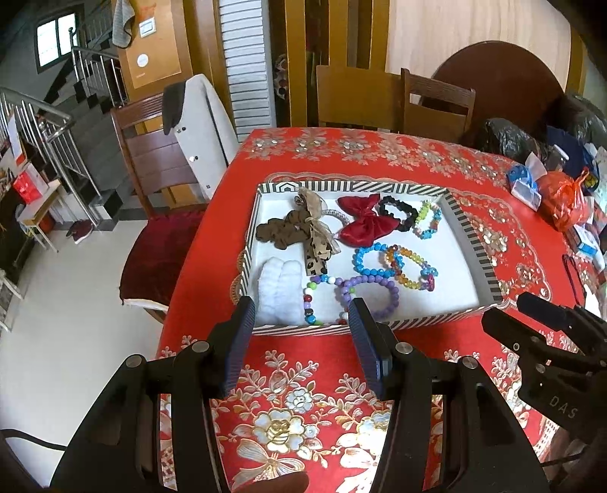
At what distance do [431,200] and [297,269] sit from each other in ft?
0.933

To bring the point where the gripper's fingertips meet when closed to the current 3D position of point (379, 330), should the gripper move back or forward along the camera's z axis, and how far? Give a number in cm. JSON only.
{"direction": "back", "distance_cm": 4.0}

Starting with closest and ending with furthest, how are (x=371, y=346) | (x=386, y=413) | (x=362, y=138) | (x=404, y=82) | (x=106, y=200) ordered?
(x=371, y=346) < (x=386, y=413) < (x=362, y=138) < (x=404, y=82) < (x=106, y=200)

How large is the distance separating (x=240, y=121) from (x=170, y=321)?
104.4 centimetres

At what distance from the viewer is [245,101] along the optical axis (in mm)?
918

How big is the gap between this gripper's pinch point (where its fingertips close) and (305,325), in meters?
0.094

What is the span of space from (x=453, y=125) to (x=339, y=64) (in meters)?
0.580

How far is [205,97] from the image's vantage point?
0.623 metres

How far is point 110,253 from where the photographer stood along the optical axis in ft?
4.283

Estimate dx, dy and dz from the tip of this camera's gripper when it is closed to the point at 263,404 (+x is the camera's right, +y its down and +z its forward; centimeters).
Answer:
(-3.7, 12.4, 6.6)

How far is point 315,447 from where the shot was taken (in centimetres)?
16.6

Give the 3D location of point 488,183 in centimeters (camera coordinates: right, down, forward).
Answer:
(47.9, -16.4, 43.9)

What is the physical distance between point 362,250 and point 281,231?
112 millimetres

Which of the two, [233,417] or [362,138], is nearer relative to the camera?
[233,417]

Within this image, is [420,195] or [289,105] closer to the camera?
[420,195]

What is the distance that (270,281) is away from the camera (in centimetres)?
24.4

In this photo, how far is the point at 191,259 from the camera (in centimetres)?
31.4

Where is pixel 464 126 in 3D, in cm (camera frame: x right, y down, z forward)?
(76.6, -56.8, 78.8)

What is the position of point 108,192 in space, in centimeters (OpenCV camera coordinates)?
(-170.4, -49.2, 150.8)

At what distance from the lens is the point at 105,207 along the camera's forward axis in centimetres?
144.1

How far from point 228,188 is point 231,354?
0.386m

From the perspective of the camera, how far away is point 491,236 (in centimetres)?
33.0

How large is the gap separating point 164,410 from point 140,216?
1811mm

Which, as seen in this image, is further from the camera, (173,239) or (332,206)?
(173,239)

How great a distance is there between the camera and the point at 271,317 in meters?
0.225

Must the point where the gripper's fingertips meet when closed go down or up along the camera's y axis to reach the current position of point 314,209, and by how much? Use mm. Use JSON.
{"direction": "up", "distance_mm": 88}

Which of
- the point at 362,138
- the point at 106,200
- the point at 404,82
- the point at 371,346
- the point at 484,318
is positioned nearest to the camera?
the point at 371,346
